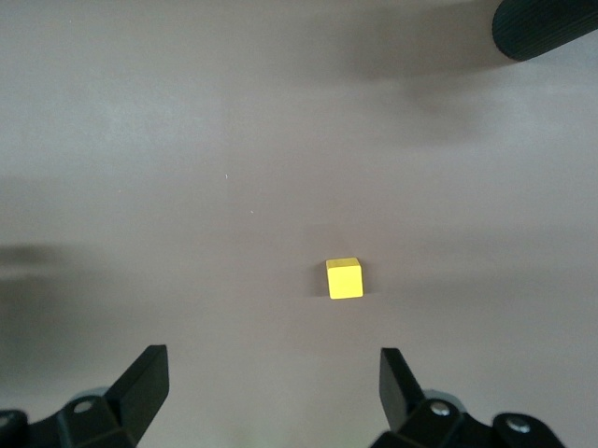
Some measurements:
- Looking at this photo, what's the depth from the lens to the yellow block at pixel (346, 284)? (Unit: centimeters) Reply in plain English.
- The camera sees the yellow block at pixel (346, 284) at a depth of 54.2 centimeters.
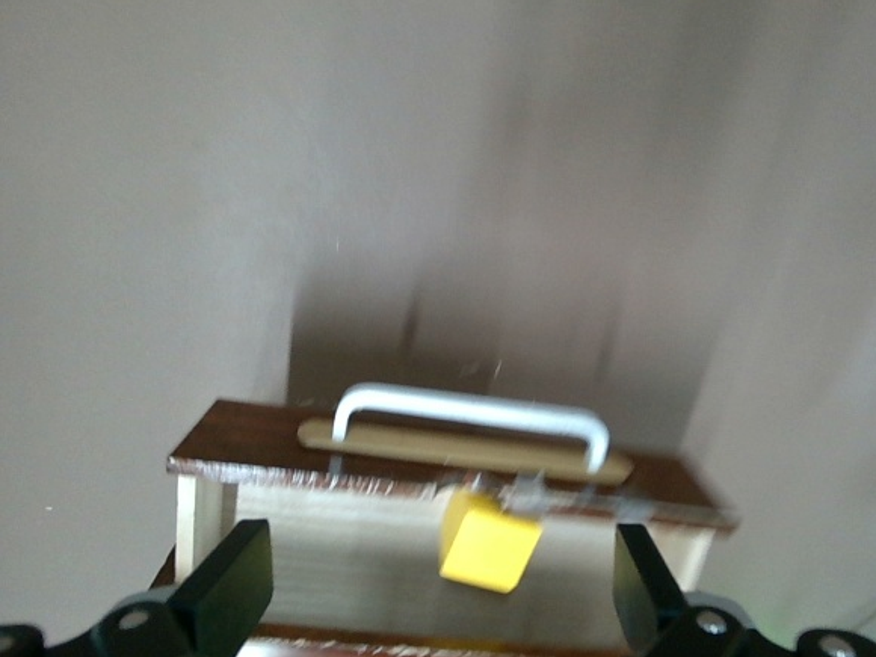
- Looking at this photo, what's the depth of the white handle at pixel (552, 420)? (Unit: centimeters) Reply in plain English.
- The camera sees the white handle at pixel (552, 420) at a depth of 37.9 centimeters.
